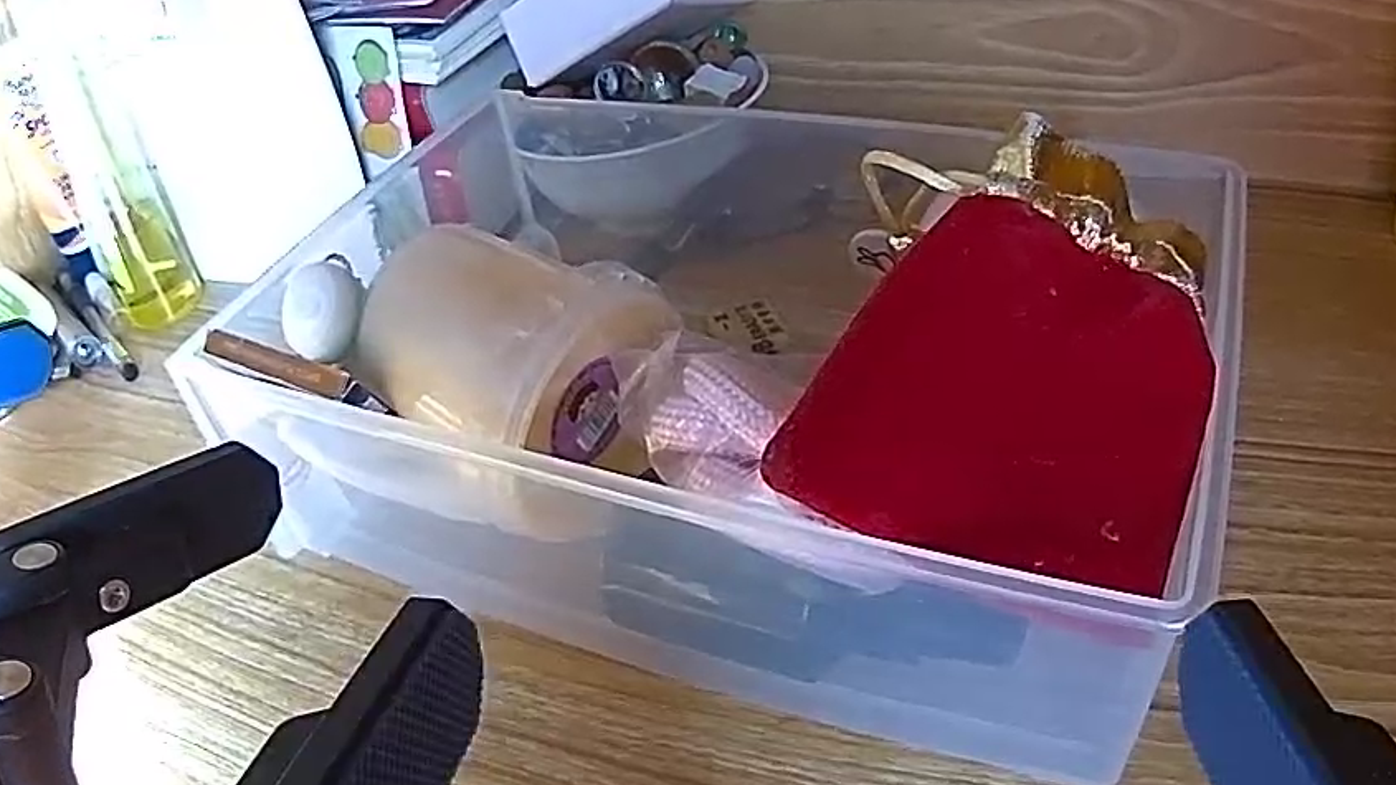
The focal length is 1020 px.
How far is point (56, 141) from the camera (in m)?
0.384
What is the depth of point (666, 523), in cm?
19.0
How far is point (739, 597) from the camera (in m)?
0.200
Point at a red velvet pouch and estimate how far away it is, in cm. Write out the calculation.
Pixel: (1010, 404)
Opposite edges: (840, 338), (1205, 431)
Size in pixels = √((1205 - 840)² + (431 - 338)²) = 377 px
Physical size ≈ 7.3 cm
Depth = focal length × physical size / size in pixels = 1020 × 7.3 / 377 = 19.8 cm
